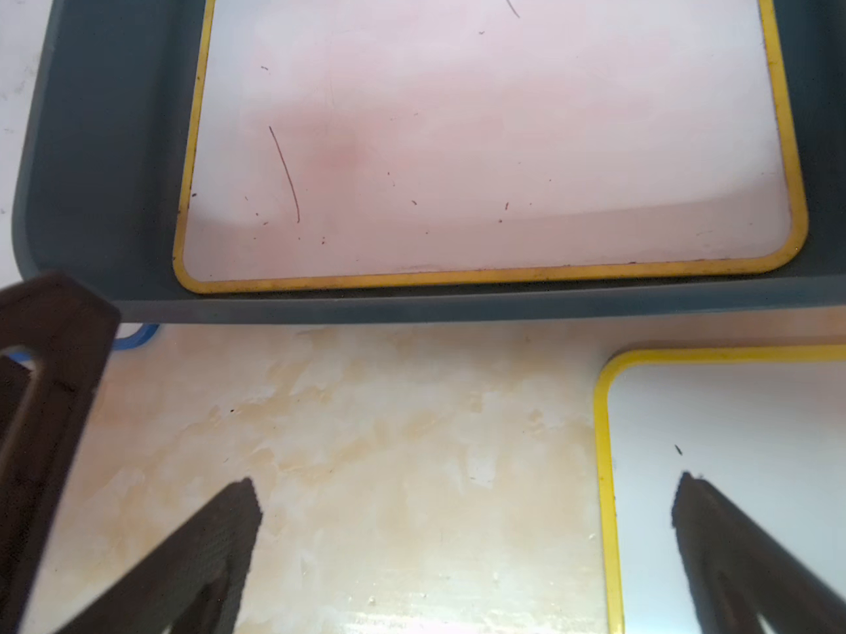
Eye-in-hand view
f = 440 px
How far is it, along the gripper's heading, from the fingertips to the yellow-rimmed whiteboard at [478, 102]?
18 cm

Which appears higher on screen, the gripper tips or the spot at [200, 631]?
the gripper tips

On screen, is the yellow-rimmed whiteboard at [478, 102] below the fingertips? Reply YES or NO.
NO

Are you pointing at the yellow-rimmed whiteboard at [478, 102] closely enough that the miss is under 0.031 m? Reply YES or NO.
NO

